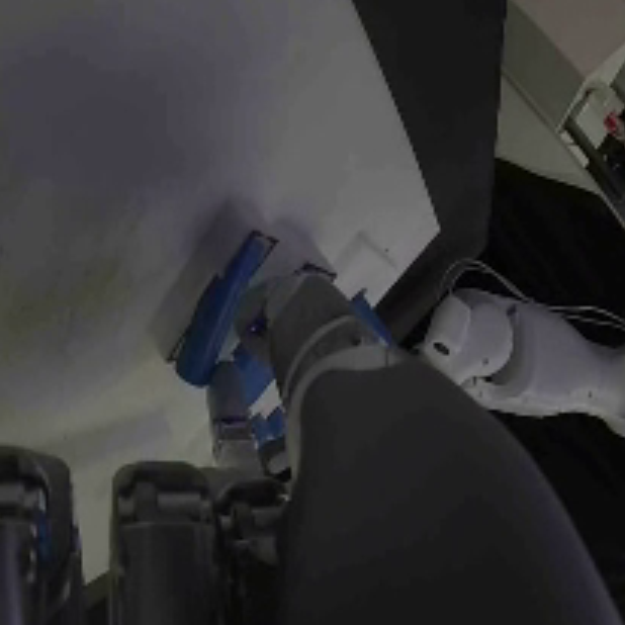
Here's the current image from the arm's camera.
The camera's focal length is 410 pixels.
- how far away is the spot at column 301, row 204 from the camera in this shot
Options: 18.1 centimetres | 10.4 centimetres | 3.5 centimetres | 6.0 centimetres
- 18.1 centimetres
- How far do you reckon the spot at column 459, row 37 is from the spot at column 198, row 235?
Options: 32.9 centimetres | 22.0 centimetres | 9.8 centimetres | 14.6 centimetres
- 14.6 centimetres
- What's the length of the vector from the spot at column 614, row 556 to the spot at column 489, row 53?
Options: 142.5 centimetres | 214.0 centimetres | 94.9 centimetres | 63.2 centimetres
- 142.5 centimetres
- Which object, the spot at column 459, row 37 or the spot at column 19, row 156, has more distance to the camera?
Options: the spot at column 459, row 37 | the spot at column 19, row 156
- the spot at column 459, row 37
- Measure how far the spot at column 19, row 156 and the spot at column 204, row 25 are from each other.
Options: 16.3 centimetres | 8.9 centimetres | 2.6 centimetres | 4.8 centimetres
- 4.8 centimetres
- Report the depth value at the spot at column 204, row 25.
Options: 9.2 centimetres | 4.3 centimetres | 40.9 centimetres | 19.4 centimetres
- 9.2 centimetres
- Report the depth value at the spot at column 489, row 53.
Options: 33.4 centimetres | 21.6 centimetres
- 21.6 centimetres
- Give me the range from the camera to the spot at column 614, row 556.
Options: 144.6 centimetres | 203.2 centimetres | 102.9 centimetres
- 102.9 centimetres
